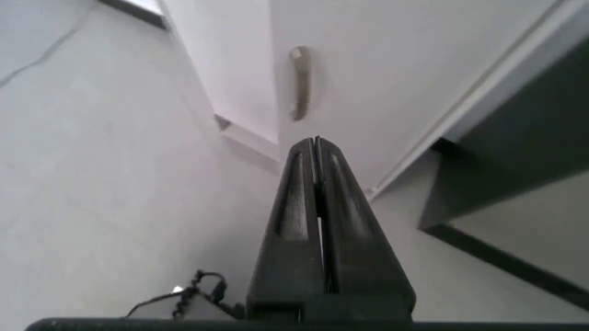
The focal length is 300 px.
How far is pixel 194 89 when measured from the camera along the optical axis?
3.482 ft

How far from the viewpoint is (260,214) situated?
2.989 feet

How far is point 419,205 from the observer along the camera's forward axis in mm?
982

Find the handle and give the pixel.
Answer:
(298, 81)
